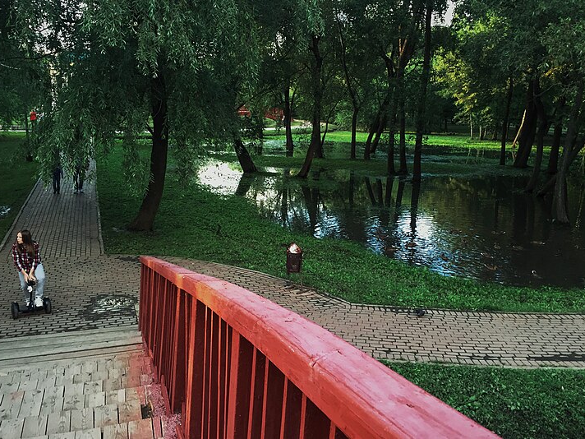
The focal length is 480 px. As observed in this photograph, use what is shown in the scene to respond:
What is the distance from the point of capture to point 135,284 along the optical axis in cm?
1002

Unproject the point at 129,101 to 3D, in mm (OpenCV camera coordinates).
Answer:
(-3770, -2729, 11163)

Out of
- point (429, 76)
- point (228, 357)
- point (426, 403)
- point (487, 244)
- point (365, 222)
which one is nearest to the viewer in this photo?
point (426, 403)

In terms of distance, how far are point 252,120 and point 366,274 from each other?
18.3 meters

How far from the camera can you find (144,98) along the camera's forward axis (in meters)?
11.8

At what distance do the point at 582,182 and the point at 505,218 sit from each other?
14518 millimetres

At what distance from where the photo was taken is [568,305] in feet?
31.6

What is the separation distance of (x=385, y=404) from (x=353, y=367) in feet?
0.55

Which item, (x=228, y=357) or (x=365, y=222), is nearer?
(x=228, y=357)

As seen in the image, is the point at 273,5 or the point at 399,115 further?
the point at 399,115

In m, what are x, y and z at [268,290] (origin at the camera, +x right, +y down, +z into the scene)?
(-0.50, 1.46, 9.83)

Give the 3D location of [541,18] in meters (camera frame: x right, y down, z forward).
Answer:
(8.32, -6.70, 15.68)

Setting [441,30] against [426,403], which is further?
[441,30]

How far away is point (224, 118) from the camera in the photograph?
12.5 metres

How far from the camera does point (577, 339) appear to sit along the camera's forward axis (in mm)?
7835

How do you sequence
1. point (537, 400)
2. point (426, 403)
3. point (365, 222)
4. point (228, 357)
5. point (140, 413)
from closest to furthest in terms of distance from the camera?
point (426, 403), point (228, 357), point (140, 413), point (537, 400), point (365, 222)

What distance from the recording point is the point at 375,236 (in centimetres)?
1579

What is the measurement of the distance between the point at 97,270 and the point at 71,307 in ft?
8.37

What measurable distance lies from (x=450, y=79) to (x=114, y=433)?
5129cm

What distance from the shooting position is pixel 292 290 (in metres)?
9.93

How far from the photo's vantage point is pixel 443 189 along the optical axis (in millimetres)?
26434

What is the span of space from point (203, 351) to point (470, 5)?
21868mm

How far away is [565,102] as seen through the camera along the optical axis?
2622 centimetres
